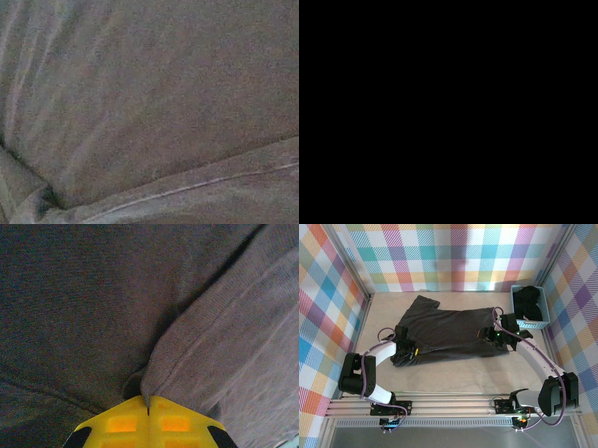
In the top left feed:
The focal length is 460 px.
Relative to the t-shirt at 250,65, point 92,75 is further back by 10.5 cm.
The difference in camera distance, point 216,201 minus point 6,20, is -19.3 cm.
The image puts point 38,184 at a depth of 40.2 cm.
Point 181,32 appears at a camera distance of 29.8 cm.
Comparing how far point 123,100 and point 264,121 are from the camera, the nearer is point 264,121.
